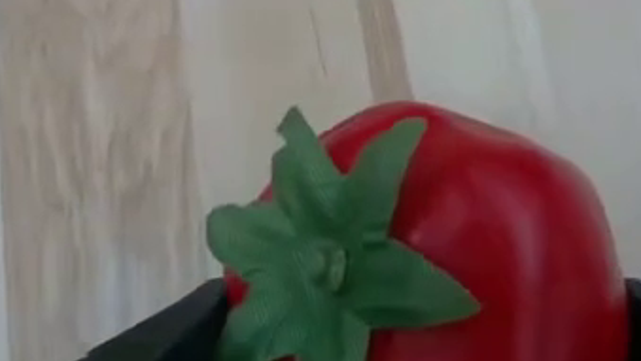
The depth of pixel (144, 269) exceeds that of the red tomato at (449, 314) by 6.7 centimetres.
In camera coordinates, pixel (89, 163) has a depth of 15.0 centimetres.
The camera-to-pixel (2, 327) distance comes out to 14.4 centimetres.
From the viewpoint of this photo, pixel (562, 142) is 14.5 centimetres away.
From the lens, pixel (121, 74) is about 15.4 centimetres away.
